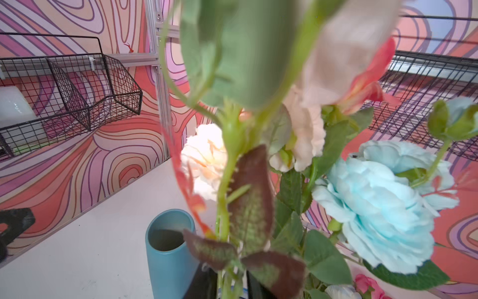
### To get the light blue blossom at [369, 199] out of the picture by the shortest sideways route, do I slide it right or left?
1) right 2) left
1)

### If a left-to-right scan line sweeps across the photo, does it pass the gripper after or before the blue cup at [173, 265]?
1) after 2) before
1)

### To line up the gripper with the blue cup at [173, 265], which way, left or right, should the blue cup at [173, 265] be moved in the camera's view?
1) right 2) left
1)

